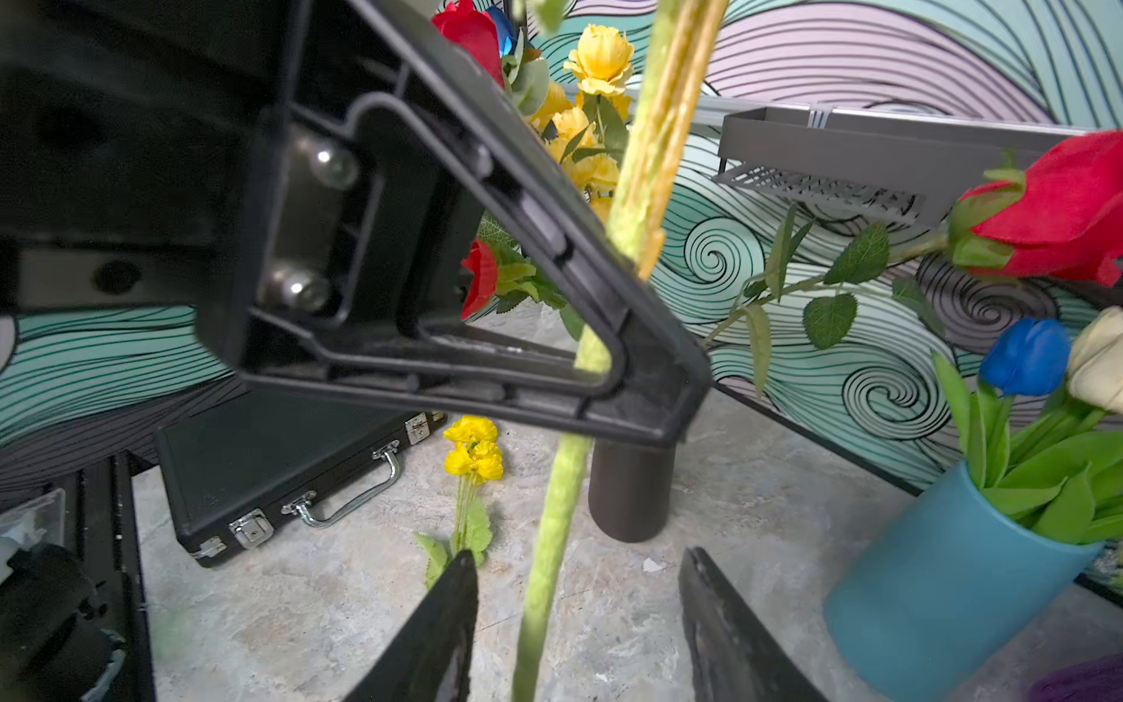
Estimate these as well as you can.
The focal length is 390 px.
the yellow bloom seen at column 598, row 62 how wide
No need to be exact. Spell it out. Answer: two inches
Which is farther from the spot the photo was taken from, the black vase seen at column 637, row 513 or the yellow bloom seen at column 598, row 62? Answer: the black vase
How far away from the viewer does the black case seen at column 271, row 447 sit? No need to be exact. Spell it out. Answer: nineteen inches
